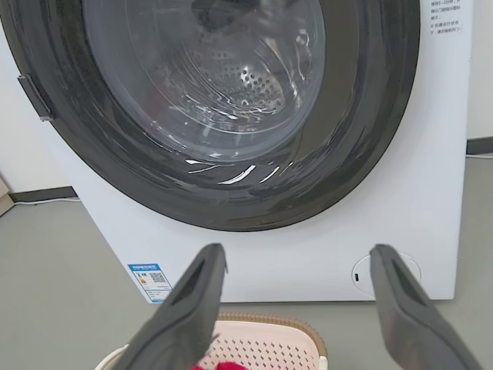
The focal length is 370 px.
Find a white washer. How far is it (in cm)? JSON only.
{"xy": [294, 165], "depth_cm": 48.4}
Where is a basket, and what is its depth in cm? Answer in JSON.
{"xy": [267, 342], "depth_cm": 54.3}
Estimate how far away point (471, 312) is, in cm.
59.7
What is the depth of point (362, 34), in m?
0.380
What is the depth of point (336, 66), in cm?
40.6
